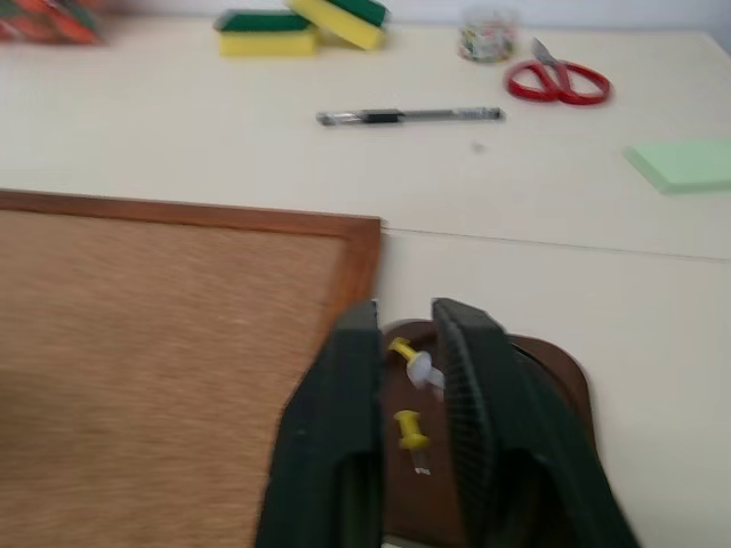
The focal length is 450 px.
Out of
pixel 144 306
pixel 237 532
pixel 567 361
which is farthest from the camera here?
pixel 144 306

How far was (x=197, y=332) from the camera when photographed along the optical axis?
0.199 meters

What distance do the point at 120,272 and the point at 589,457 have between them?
0.228 m

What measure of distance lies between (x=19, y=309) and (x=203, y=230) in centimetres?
9.4

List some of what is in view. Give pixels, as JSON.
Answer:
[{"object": "tray", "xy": [548, 370]}, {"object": "pushpins", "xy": [408, 432]}]

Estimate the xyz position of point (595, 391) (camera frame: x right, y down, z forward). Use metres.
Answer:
(0.097, 0.049, 0.183)

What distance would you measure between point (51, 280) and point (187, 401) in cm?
11.1

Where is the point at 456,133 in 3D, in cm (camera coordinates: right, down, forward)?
(7.6, -11.0, 35.0)

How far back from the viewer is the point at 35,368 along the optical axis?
0.187 metres

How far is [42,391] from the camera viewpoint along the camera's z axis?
179 mm

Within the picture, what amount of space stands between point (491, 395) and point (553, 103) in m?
0.389

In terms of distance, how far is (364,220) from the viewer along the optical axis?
0.816 feet

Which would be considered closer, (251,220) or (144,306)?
(144,306)

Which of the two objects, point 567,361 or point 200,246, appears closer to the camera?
point 567,361

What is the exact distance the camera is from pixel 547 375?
0.178 metres

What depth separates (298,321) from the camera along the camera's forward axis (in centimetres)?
20.2

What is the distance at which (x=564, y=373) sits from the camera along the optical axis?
0.178 metres

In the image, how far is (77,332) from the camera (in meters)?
0.200
